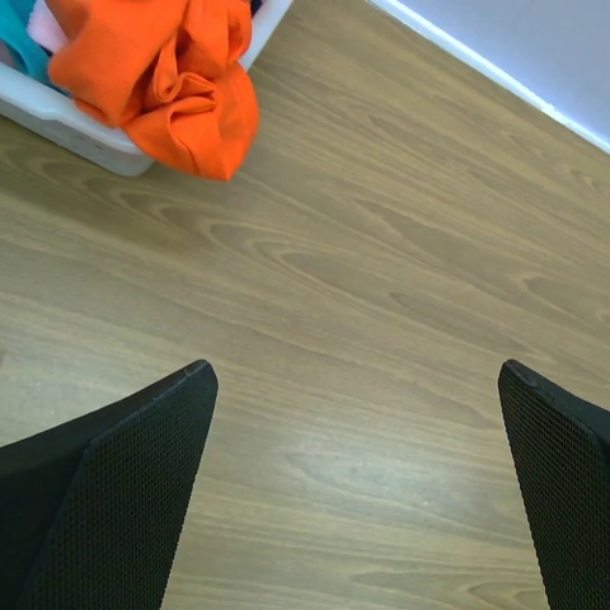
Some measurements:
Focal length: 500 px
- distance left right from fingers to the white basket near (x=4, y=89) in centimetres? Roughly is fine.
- left by 17 cm
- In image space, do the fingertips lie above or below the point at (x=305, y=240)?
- below
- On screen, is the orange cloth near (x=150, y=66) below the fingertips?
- no
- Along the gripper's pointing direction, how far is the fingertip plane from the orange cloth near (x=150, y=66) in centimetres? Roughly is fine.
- 16 cm
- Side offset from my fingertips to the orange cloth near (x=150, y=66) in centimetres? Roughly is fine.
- left by 10 cm
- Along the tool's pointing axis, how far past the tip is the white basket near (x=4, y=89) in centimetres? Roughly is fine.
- 15 cm
